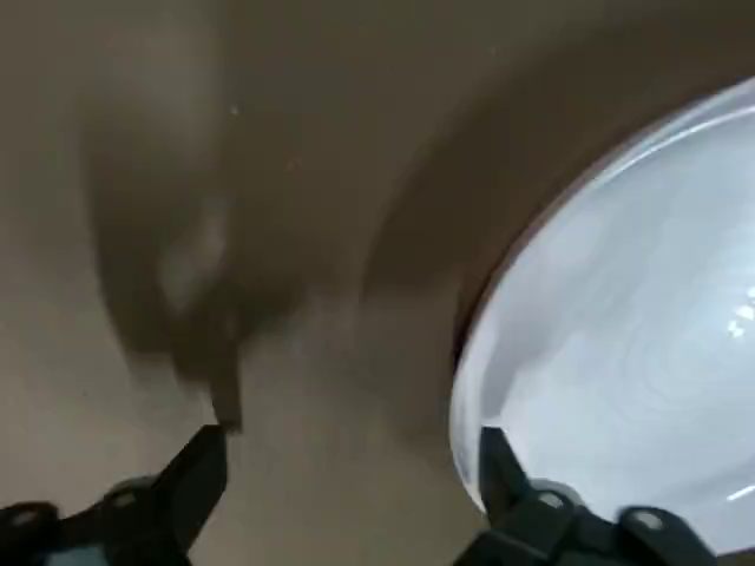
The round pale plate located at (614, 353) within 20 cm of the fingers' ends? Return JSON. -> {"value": true}
